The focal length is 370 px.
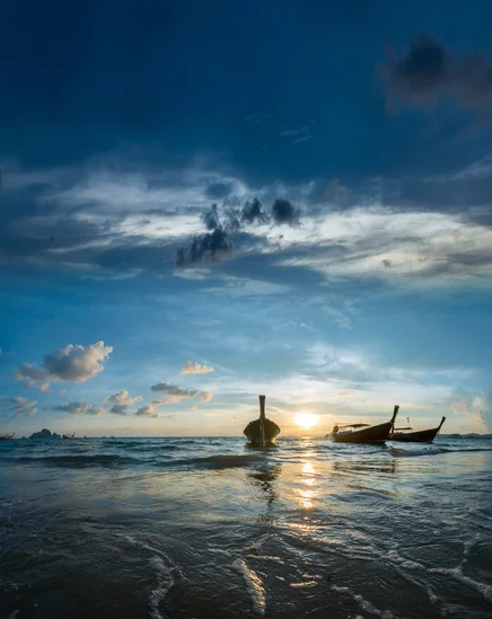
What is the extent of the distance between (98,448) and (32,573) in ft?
145

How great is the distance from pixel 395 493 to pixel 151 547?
25.2ft

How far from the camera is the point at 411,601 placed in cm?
409

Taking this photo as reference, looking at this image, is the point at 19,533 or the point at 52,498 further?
the point at 52,498

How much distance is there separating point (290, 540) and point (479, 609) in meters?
3.02

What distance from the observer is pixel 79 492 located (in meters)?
11.5

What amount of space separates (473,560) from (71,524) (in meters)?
7.14

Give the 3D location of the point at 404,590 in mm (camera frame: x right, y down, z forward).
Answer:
(1859, 3316, 4345)

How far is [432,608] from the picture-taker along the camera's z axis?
394 centimetres

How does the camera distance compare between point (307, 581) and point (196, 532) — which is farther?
point (196, 532)

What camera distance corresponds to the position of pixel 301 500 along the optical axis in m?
9.76

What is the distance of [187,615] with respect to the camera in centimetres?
386

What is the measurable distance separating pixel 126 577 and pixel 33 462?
2245 cm

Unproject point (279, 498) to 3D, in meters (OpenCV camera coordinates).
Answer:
(0.89, 5.12, 9.93)

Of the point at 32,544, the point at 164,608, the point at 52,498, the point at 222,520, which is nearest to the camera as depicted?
the point at 164,608

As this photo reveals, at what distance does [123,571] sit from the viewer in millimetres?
5084

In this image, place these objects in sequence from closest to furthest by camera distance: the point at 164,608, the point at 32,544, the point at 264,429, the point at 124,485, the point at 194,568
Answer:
the point at 164,608 → the point at 194,568 → the point at 32,544 → the point at 124,485 → the point at 264,429

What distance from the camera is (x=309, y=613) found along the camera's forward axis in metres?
3.84

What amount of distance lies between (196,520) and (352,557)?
350 cm

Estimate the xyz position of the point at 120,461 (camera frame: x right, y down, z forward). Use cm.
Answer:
(-783, 962, 2326)

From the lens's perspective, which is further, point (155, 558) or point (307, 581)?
point (155, 558)

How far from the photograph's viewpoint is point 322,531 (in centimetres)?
679

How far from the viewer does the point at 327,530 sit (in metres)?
6.86
